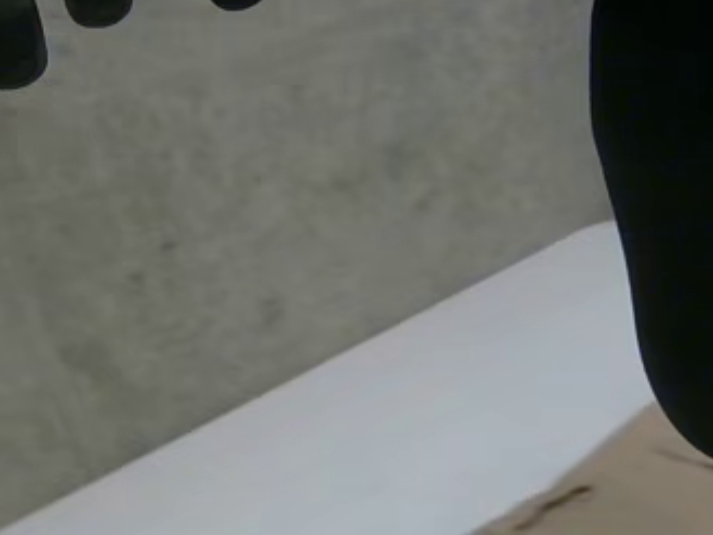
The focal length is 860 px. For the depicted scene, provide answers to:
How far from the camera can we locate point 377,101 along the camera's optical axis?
2.847 feet

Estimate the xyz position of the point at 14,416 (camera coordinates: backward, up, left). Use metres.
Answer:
(-0.689, -0.126, 0.290)

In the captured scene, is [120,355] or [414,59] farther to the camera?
[414,59]

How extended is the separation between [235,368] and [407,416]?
0.206 meters

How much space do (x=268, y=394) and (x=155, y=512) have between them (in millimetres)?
202

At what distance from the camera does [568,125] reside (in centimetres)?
100.8

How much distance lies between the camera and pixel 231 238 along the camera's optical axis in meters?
0.790

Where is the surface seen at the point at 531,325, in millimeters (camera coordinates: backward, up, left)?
(-780, -53, -154)

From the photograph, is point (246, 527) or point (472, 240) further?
point (472, 240)

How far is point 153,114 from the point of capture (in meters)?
0.743

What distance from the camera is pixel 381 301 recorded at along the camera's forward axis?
0.886 m

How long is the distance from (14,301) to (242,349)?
0.713 feet

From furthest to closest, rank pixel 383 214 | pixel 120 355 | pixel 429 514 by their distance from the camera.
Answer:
pixel 383 214, pixel 120 355, pixel 429 514

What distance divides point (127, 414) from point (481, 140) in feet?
1.550

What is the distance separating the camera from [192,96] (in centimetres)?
76.1

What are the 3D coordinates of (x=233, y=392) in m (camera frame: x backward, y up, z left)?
(-0.800, -0.119, 0.117)

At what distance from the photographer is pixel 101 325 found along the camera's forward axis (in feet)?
2.384

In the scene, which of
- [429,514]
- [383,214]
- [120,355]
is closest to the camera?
[429,514]

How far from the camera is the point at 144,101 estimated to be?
738 millimetres

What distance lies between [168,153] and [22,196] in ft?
0.440

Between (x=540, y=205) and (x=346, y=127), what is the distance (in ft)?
0.874

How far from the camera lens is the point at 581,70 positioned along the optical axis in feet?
3.326

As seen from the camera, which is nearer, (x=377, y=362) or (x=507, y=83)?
(x=377, y=362)
